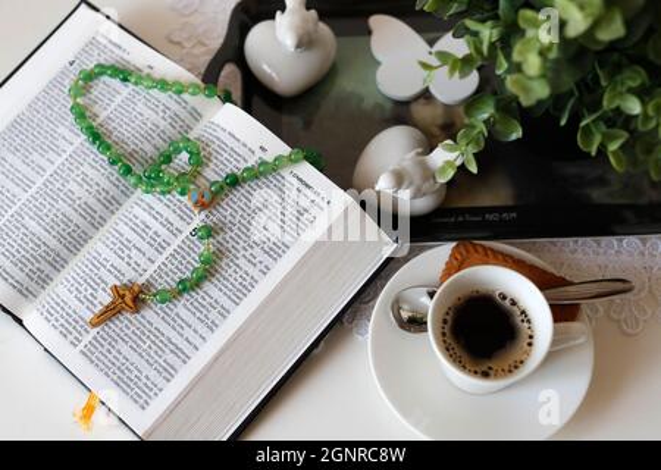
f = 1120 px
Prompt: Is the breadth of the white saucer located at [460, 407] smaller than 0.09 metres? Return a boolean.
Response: False

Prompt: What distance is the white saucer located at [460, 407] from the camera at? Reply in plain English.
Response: It's 0.669 metres away.

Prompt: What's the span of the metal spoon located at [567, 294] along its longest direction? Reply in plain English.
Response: I make the metal spoon located at [567, 294] about 0.147 metres.

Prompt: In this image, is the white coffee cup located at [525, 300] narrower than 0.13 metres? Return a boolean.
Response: True

